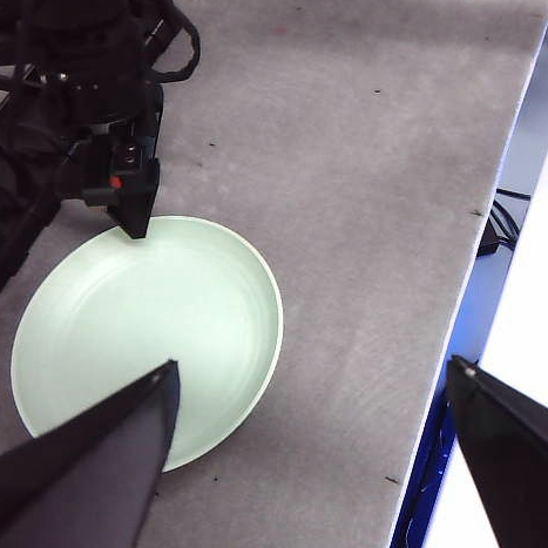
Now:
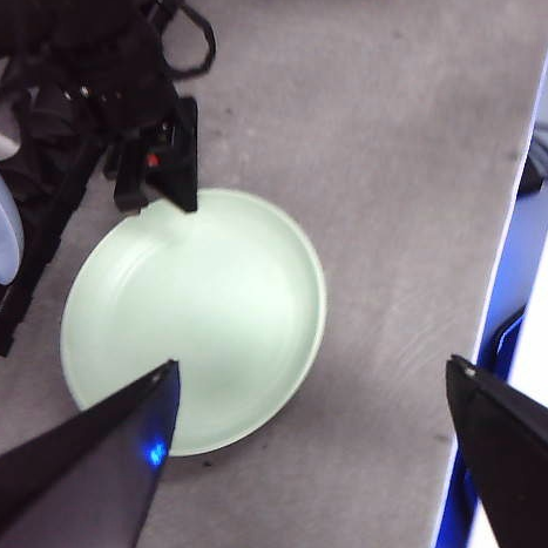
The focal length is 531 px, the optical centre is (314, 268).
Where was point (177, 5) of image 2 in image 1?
[171, 40]
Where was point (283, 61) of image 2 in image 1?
[268, 103]
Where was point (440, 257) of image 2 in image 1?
[404, 302]
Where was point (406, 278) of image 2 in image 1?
[370, 319]
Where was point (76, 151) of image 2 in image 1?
[55, 168]
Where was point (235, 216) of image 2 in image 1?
[208, 245]
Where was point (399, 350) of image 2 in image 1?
[358, 389]
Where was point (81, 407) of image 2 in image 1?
[26, 425]
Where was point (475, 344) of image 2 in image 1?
[431, 388]
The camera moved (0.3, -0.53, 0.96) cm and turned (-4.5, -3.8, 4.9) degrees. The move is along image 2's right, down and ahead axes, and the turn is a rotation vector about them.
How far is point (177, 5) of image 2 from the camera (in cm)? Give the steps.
Match in image 1: (171, 40)
Lens distortion: small
With the camera's turn undone = (171, 40) rotated by (4.5, 3.8, -4.9) degrees = (183, 5)
Shift in x = 183 - 177 = 6 px, too small to triangulate
Estimated depth: about 54.1 cm
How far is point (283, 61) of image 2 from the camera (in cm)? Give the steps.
Match in image 1: (268, 103)
Lens distortion: small
With the camera's turn undone = (268, 103) rotated by (4.5, 3.8, -4.9) degrees = (286, 60)
Shift in x = 286 - 283 = 3 px, too small to triangulate
Estimated depth: about 48.8 cm
